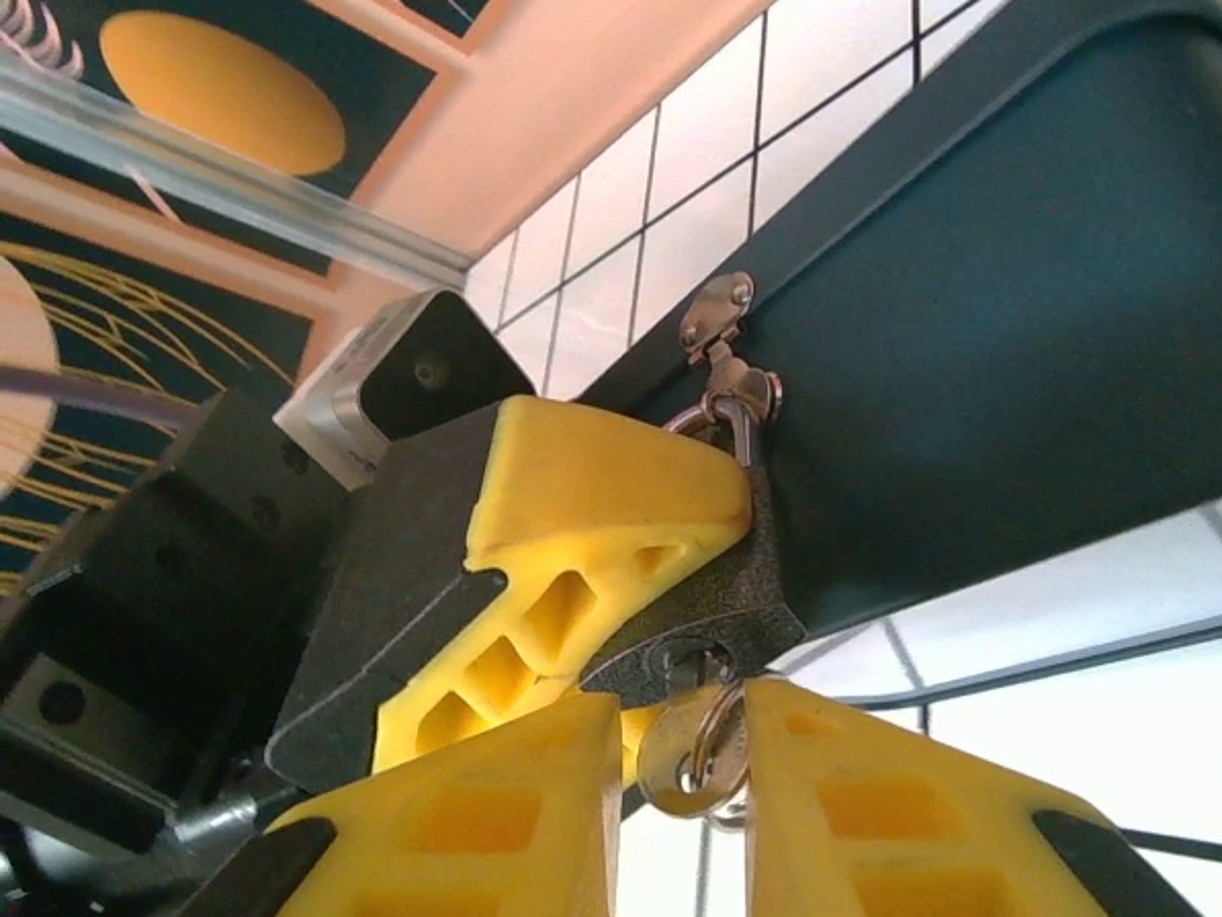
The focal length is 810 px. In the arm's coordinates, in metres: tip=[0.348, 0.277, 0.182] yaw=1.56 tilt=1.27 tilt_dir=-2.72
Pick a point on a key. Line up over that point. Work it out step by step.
Key: pixel (692, 754)
Where the gripper would land: (703, 737)
Gap right in the image ≈ -0.002 m
Gap up in the image ≈ -0.001 m
Image right, in the arm's axes = (cos(yaw), sin(yaw)) = (cos(1.56), sin(1.56)) = (0.011, 1.000)
Image up, in the arm's axes = (-sin(yaw), cos(yaw)) = (-1.000, 0.011)
Move = gap right × image right + gap up × image up = -0.002 × (0.011, 1.000) + (-0.001) × (-1.000, 0.011) = (0.001, -0.002) m
New position = tip + move = (0.348, 0.277) + (0.001, -0.002) = (0.349, 0.275) m
Distance to move = √(0.001² + (-0.002)²) = 0.002 m
Lined up to begin with (within 0.02 m)? 0.002 < 0.02, so yes
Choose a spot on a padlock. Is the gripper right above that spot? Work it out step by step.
Padlock: pixel (721, 600)
Where the gripper would land: (703, 737)
Gap right in the image ≈ 0.004 m
Gap up in the image ≈ 0.016 m
Image right, in the arm's axes = (cos(yaw), sin(yaw)) = (cos(1.56), sin(1.56)) = (0.011, 1.000)
Image up, in the arm's axes = (-sin(yaw), cos(yaw)) = (-1.000, 0.011)
Move = gap right × image right + gap up × image up = 0.004 × (0.011, 1.000) + 0.016 × (-1.000, 0.011) = (-0.016, 0.004) m
New position = tip + move = (0.348, 0.277) + (-0.016, 0.004) = (0.332, 0.281) m
Distance to move = √((-0.016)² + 0.004²) = 0.016 m
Lined up (within 0.02 m)? 0.016 < 0.02, so yes
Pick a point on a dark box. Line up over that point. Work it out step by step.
Dark box: pixel (1024, 303)
Where the gripper would land: (703, 737)
Gap right in the image ≈ 0.040 m
Gap up in the image ≈ 0.051 m
Image right, in the arm's axes = (cos(yaw), sin(yaw)) = (cos(1.56), sin(1.56)) = (0.011, 1.000)
Image up, in the arm's axes = (-sin(yaw), cos(yaw)) = (-1.000, 0.011)
Move = gap right × image right + gap up × image up = 0.040 × (0.011, 1.000) + 0.051 × (-1.000, 0.011) = (-0.051, 0.041) m
New position = tip + move = (0.348, 0.277) + (-0.051, 0.041) = (0.297, 0.318) m
Distance to move = √((-0.051)² + 0.041²) = 0.065 m
Lined up to begin with (within 0.02 m)? 0.065 ≥ 0.02, so no
